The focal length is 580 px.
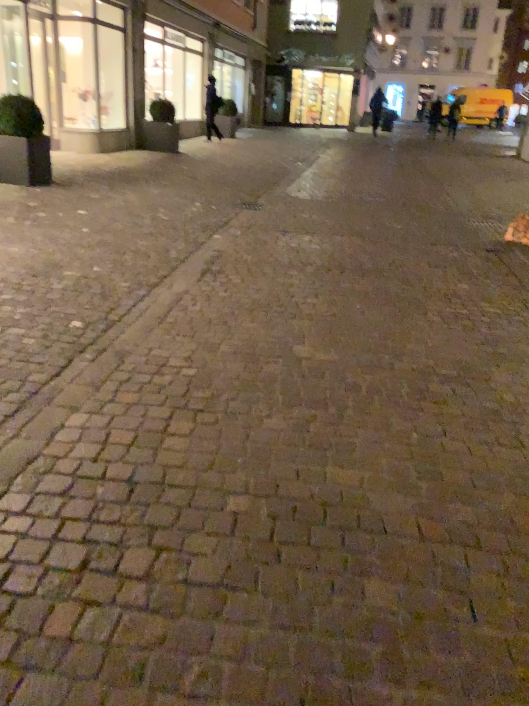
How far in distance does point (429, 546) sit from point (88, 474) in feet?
3.95

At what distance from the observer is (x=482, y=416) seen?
106 inches

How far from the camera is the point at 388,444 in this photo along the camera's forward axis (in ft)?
7.89

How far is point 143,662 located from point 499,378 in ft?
7.83

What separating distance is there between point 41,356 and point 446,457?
2.05 metres

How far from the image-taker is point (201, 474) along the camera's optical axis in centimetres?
214

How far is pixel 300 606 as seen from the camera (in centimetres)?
159

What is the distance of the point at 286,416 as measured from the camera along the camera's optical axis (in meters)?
2.57

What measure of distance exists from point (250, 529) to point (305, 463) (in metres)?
0.44

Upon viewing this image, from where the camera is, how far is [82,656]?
4.66 ft

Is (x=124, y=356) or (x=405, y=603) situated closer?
(x=405, y=603)

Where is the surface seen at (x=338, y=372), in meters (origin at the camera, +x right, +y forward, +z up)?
(0.39, 3.03, -0.14)

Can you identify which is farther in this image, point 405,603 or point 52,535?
point 52,535

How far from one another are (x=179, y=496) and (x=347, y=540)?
23.1 inches

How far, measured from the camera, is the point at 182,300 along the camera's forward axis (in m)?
3.97

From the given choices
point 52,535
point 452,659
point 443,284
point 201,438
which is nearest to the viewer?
point 452,659

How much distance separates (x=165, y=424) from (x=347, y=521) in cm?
90

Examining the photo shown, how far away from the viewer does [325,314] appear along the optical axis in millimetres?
3830

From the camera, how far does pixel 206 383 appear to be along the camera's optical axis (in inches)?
112

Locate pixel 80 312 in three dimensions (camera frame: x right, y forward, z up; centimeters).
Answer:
(-116, 367, 21)

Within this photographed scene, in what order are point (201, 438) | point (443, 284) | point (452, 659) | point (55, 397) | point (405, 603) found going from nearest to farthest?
point (452, 659)
point (405, 603)
point (201, 438)
point (55, 397)
point (443, 284)

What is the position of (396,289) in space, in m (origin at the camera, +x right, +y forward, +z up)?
(1.03, 4.48, 0.43)

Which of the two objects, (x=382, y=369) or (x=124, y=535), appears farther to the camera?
(x=382, y=369)
